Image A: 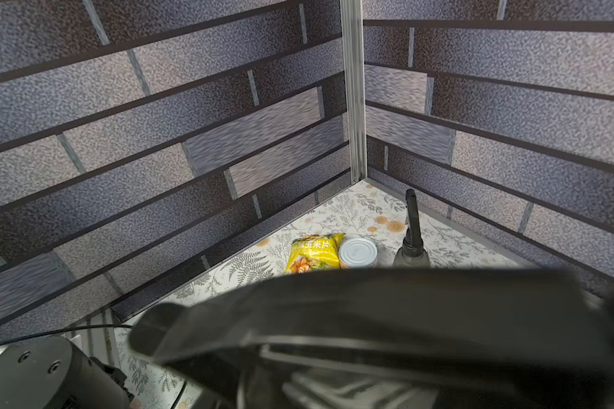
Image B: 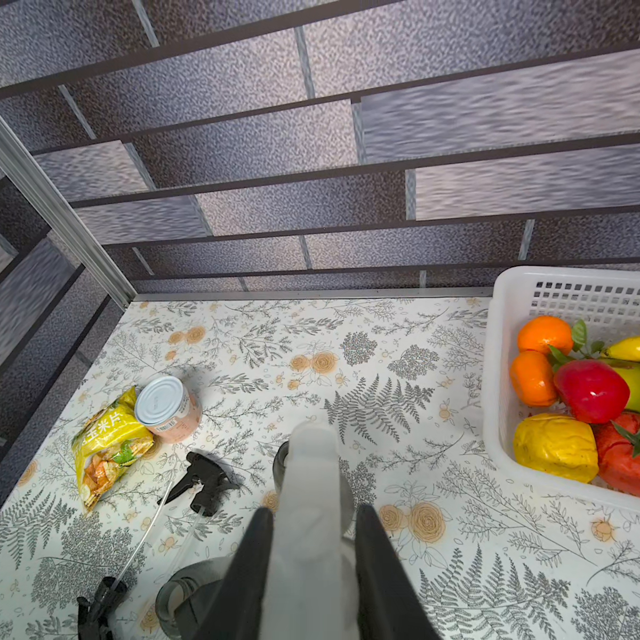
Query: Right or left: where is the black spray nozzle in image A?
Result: Right
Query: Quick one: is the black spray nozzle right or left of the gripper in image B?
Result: Left
